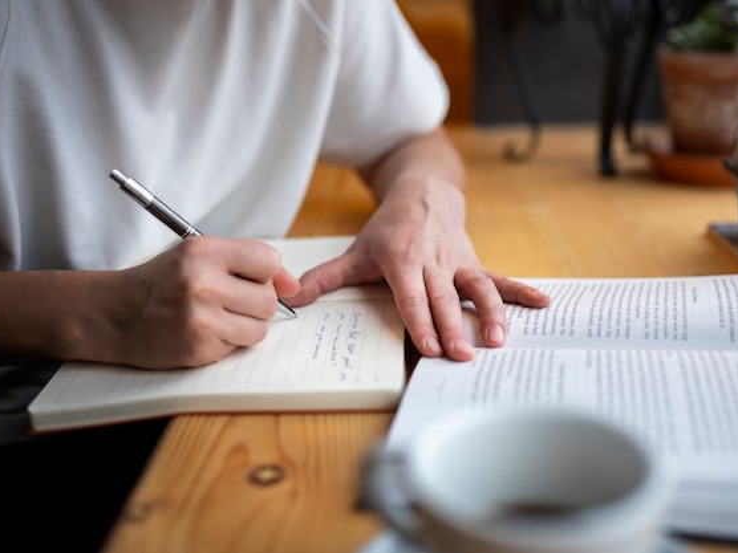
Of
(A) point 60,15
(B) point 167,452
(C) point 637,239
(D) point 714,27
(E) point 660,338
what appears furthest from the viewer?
(D) point 714,27

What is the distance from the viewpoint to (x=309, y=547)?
16.8 inches

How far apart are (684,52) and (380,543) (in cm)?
106

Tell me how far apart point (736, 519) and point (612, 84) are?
40.4 inches

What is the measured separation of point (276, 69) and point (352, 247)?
0.85 ft

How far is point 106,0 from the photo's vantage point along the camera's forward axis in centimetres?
78

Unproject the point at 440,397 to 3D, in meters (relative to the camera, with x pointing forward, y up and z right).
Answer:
(0.53, -0.07, 0.04)

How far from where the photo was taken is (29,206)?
2.54ft

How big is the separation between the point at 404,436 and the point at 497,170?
930 millimetres

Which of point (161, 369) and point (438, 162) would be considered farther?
point (438, 162)

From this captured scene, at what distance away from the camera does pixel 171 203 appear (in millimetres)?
872

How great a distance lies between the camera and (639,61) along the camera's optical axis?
4.71 feet

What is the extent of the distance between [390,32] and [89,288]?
52 centimetres

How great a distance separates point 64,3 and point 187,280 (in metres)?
0.33

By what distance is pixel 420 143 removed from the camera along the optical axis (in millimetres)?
1032

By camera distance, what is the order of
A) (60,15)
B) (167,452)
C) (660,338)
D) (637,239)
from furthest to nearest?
(637,239)
(60,15)
(660,338)
(167,452)

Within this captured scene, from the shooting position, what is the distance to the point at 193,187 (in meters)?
0.88

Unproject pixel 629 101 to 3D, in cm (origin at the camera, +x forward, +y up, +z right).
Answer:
(142, 28, 42)

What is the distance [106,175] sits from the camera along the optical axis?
2.65 feet

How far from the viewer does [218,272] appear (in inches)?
23.9

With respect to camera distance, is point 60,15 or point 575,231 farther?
point 575,231

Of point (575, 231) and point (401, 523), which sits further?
point (575, 231)

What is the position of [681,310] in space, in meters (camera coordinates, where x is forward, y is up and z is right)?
(0.66, -0.03, 0.23)
